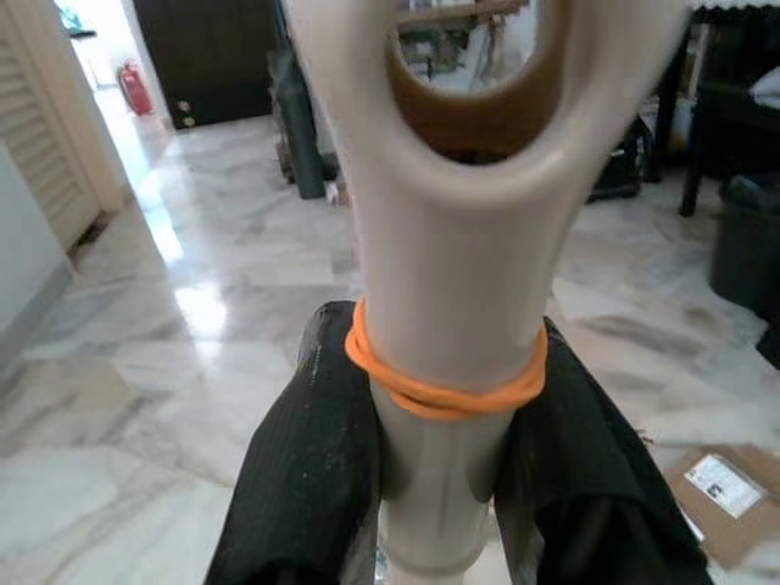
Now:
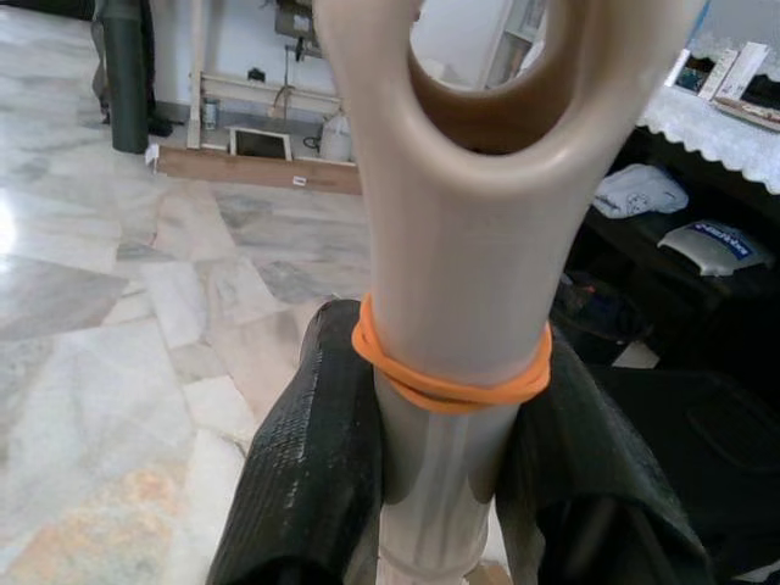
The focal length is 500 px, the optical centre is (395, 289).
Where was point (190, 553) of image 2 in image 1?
hidden
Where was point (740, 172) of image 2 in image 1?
out of view
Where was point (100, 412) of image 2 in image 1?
hidden
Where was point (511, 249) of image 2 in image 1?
moved
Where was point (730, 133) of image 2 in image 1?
out of view
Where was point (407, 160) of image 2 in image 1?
moved
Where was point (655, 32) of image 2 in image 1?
on the gripper
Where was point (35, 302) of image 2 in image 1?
[292, 313]
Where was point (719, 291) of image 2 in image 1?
out of view
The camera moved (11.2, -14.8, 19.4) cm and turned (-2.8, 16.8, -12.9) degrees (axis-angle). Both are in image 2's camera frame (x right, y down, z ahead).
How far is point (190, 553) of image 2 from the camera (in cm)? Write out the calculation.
In image 1: hidden, so can't triangulate
Depth ~ 81.2 cm
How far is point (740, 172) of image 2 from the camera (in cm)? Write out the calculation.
In image 1: out of view, so can't triangulate
Depth ~ 112.6 cm
